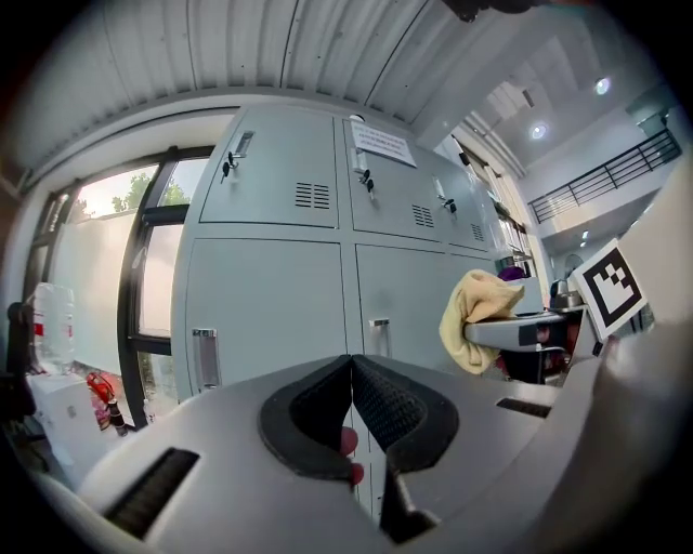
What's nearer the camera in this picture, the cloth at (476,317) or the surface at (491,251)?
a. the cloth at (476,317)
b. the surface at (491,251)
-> a.
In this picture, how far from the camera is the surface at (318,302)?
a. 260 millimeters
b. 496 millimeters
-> a.
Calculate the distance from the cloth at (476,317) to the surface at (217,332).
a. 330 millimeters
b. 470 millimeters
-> a.
